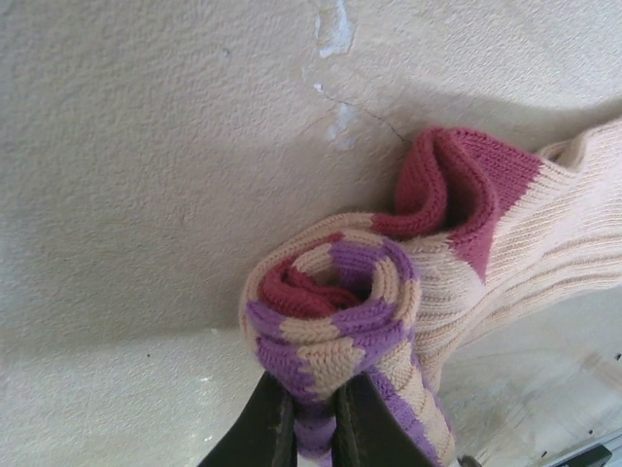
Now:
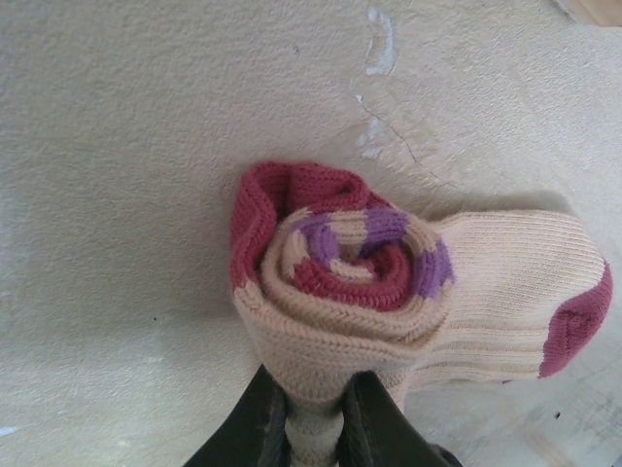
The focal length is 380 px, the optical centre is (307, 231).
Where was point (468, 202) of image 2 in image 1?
hidden
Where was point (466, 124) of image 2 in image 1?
[460, 83]
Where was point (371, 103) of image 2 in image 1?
[335, 89]
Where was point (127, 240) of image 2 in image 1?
[96, 291]
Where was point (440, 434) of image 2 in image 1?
[484, 397]
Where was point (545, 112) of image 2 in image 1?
[562, 45]
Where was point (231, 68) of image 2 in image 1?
[155, 92]
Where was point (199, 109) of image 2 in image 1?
[131, 145]
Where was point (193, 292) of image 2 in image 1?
[181, 323]
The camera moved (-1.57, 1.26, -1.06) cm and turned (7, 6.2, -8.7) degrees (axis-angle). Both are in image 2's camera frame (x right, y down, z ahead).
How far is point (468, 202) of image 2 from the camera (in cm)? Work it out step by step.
Match in image 1: hidden, so can't triangulate
Depth by eye ≈ 13.0 cm
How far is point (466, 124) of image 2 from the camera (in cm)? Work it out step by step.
Match in image 1: (460, 83)
Lens distortion: small
With the camera's turn undone = (460, 83) rotated by (-7, -6.2, 8.7) degrees = (425, 158)
Disparity in x = 425 − 466 = -41 px
Pixels from centre = 425 − 307 = 118 px
Depth = (focal length × move right − pixels from centre × move ahead) / disparity = (380 × (-1.57) − 118 × (-1.06)) / (-41) = (-596.6 − (-125.08)) / (-41) = -471.52 / (-41) = 11.5 cm
